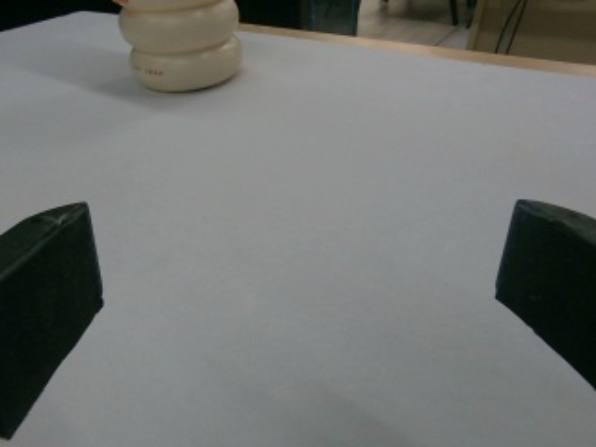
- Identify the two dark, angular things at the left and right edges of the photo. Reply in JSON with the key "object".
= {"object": "gripper fingers"}
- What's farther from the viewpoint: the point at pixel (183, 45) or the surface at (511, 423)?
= point at pixel (183, 45)
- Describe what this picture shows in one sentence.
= A cream-coloured object with stacked rounded rings stands near the far edge of a pale tabletop, seen between the two dark fingers of a gripper.
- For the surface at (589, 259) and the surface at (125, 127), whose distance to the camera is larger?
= surface at (125, 127)
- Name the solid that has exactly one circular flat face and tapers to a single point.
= A cone
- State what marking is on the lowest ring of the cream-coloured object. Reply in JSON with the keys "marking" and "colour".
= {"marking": "a short line of small printed characters", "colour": "reddish"}
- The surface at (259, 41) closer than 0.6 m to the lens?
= yep
